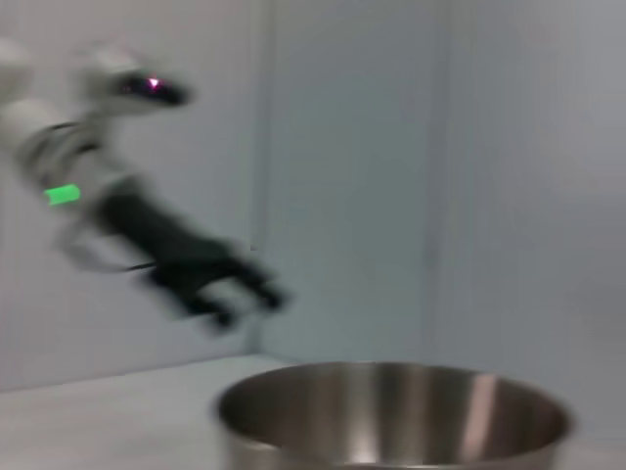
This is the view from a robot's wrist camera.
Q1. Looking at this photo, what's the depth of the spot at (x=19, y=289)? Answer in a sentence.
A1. The spot at (x=19, y=289) sits 759 mm from the camera.

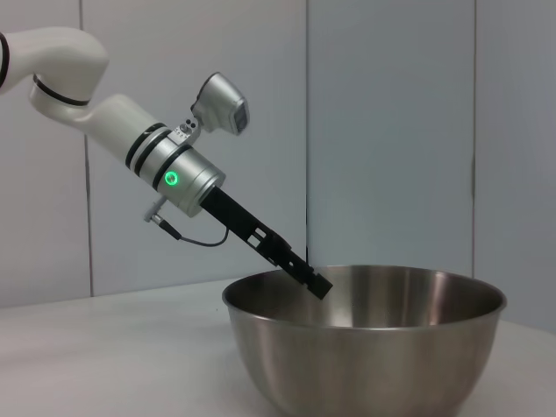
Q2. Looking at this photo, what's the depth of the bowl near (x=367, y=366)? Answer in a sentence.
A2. The bowl near (x=367, y=366) sits 324 mm from the camera.

